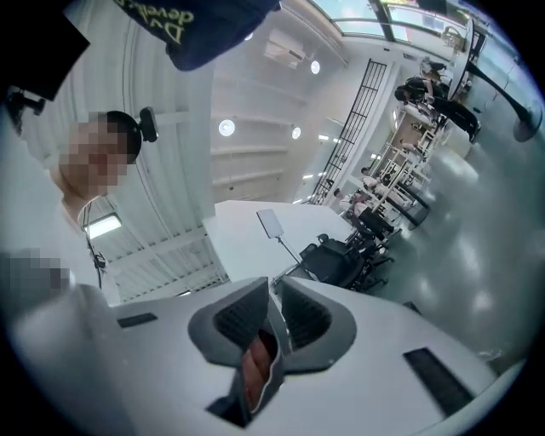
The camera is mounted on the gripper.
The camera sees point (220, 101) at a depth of 133.3in.
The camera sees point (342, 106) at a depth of 178.0in.
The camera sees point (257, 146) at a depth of 231.4in.
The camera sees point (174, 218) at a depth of 76.8in.
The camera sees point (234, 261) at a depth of 70.7in.
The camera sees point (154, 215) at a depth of 65.1in.
